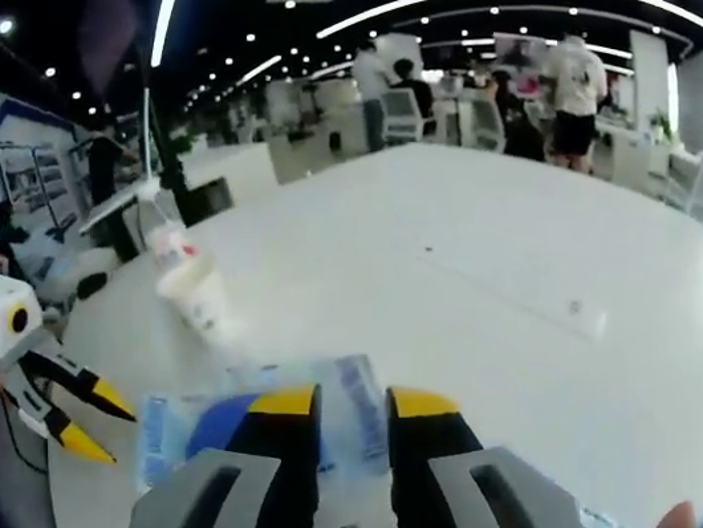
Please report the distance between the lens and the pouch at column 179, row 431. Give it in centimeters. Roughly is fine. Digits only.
17
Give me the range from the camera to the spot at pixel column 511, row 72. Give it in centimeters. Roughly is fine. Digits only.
202
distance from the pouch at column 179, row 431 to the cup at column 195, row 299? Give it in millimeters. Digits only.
123
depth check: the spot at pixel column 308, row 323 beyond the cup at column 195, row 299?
Yes
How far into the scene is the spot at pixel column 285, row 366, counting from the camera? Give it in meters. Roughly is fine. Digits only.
0.22
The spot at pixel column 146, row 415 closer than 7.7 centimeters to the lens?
No
